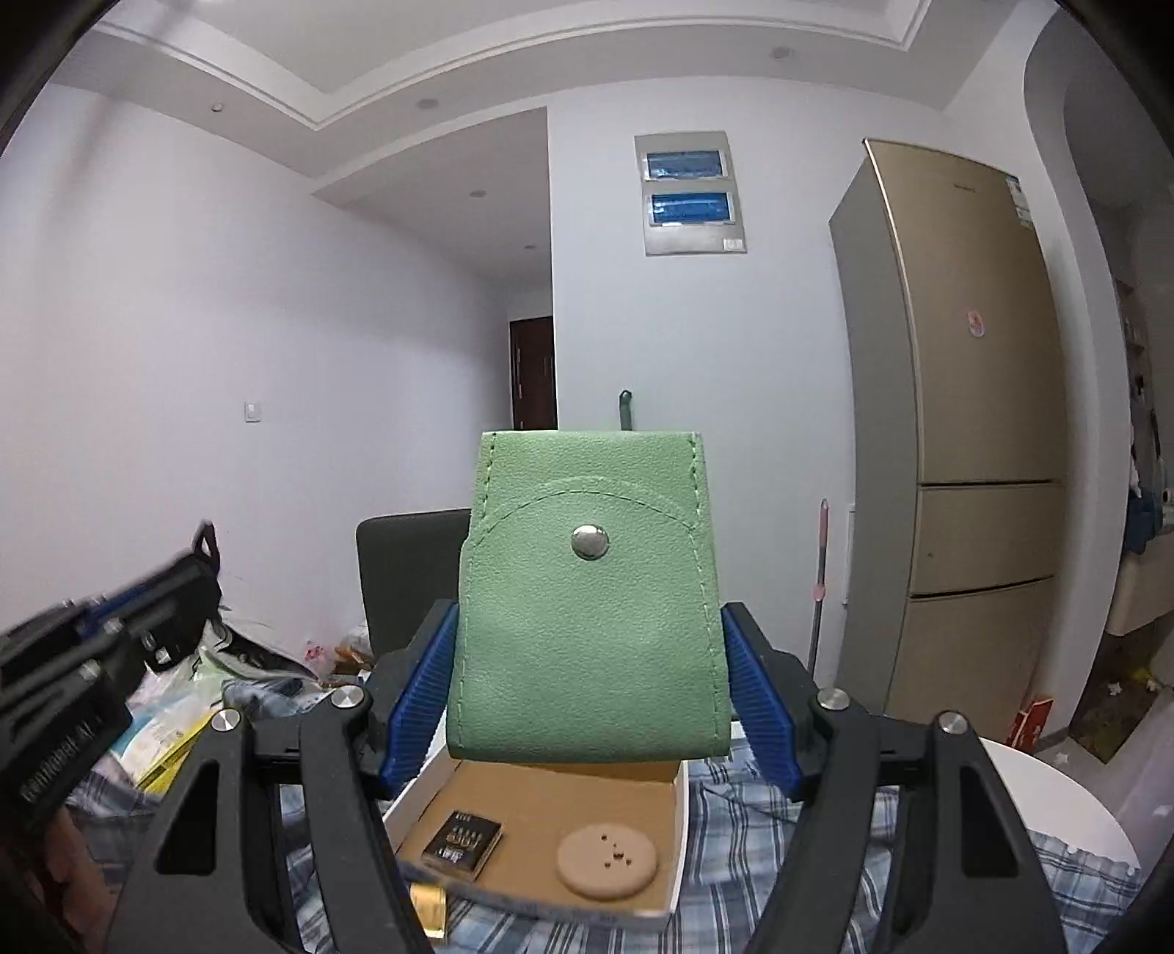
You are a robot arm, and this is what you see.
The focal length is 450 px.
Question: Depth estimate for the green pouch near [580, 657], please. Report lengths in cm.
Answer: About 10.4 centimeters.

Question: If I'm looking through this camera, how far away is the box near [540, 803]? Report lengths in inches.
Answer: Maybe 14.1 inches.

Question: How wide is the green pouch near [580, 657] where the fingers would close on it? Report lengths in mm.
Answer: Somewhere near 67 millimeters.

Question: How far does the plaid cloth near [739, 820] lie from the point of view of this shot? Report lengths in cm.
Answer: That's 31.7 centimeters.

